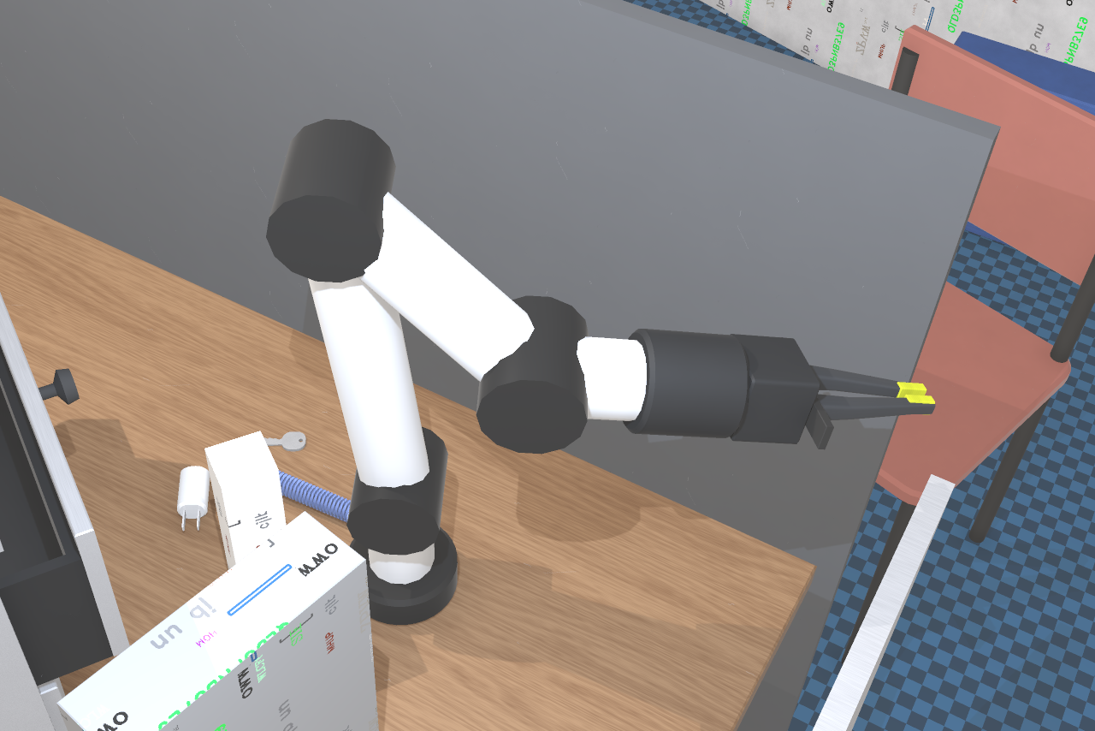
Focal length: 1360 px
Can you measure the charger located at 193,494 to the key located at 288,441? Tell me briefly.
Roughly 112 millimeters.
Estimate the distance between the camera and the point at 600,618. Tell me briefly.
1166 millimeters, roughly.
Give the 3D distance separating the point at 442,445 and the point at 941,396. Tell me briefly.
I get 1146 millimeters.
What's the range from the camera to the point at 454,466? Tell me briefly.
1274 millimeters from the camera.
